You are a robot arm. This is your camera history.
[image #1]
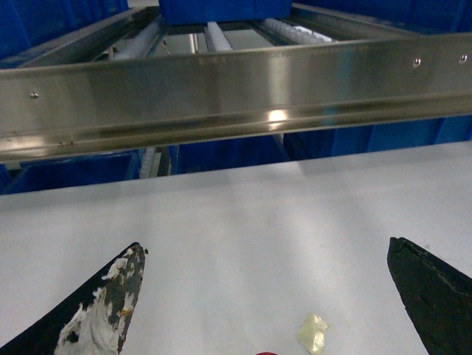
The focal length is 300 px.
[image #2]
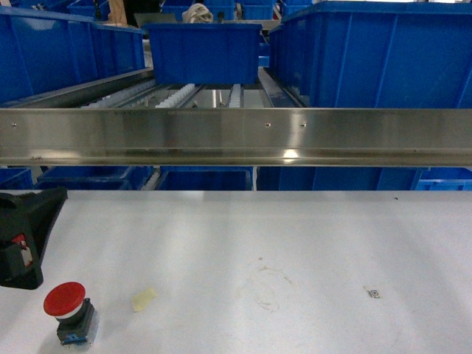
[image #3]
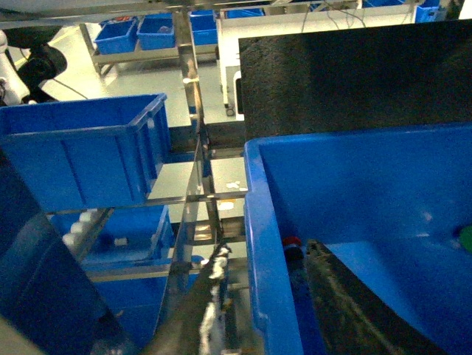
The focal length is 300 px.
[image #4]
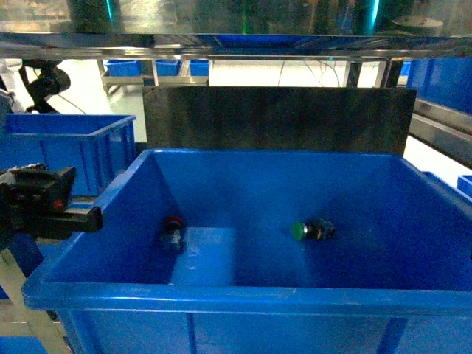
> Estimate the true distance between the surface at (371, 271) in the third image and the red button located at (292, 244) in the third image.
109 mm
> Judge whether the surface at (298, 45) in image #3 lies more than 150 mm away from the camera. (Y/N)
Y
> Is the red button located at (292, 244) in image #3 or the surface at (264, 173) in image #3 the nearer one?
The surface at (264, 173) in image #3
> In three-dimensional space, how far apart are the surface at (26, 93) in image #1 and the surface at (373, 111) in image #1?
384 mm
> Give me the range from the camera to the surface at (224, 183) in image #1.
423 mm
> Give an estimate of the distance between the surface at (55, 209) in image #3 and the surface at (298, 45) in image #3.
570 mm
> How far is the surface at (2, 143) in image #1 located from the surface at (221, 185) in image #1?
256 mm
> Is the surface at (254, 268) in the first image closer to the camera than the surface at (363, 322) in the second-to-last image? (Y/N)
N
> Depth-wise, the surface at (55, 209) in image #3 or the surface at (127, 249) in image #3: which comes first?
The surface at (55, 209) in image #3
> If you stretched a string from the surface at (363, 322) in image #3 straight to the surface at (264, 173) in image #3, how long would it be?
233 mm
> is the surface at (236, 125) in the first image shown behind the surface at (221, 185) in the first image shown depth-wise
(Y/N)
N
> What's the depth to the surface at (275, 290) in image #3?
178 mm
